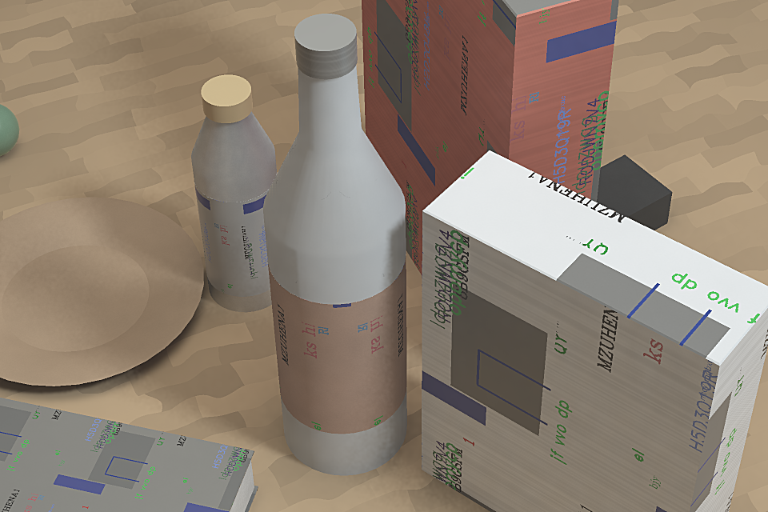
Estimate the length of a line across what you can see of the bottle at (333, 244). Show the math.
Physical size ~ 7.4 cm
Edges: (266, 245), (404, 243)
Size in pixels = sqrt((404 - 266)**2 + (245 - 243)**2) = 138 px
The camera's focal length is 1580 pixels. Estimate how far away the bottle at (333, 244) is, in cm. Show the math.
Distance from the camera = focal length * physical size / size in pixels = 1580 * 7.4 / 138 = 84.7 cm
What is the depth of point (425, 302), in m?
0.841
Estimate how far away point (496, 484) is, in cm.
90.2
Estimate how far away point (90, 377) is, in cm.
98.4
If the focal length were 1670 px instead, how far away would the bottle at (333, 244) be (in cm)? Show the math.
Distance from the camera = focal length * physical size / size in pixels = 1670 * 7.4 / 138 = 89.6 cm
